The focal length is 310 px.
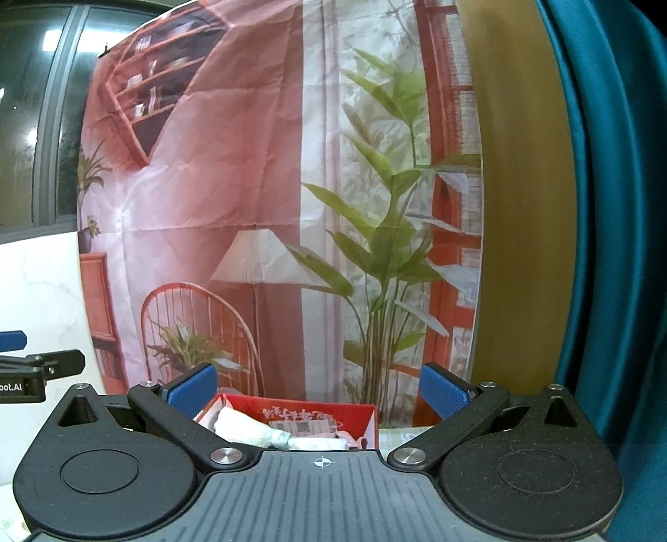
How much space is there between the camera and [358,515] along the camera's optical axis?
0.137ft

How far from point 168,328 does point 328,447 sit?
56.9 centimetres

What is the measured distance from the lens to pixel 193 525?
3.7 cm

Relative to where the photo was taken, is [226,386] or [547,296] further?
[226,386]

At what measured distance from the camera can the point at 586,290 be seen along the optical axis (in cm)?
49.9

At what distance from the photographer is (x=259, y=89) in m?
0.608

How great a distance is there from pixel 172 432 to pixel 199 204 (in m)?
0.723

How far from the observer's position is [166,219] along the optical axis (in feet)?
2.389

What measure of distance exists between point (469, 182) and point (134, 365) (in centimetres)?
107.5

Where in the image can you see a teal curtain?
[605,250]

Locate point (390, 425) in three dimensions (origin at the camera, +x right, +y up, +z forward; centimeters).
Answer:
(18.3, -34.7, 73.7)

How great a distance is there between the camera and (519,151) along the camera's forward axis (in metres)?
0.528

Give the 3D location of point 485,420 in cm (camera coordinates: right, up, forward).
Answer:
(4.4, -3.4, 6.9)

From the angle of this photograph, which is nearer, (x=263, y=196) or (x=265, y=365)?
(x=263, y=196)

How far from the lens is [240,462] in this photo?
5.5 cm

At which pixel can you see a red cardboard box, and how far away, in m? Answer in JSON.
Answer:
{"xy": [321, 411], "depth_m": 0.532}

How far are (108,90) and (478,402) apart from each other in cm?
122.4

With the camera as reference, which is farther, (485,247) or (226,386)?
(226,386)

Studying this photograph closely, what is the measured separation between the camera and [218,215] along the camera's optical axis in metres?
0.683
